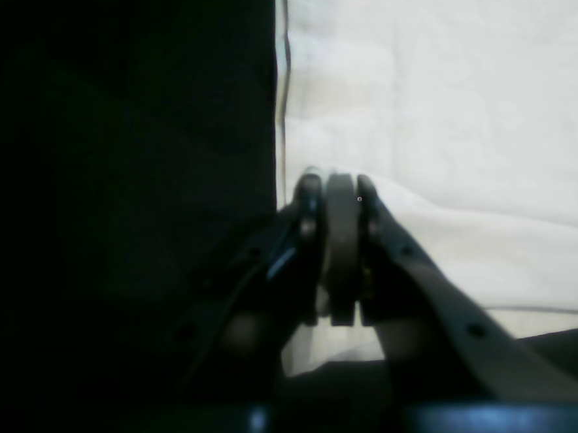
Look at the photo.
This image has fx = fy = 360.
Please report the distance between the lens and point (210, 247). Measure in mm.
183
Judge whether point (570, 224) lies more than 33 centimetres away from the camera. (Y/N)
N
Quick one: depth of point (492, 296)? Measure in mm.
186
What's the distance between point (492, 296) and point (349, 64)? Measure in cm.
15.4
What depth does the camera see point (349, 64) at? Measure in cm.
19.8
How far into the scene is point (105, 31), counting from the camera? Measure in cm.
19.2
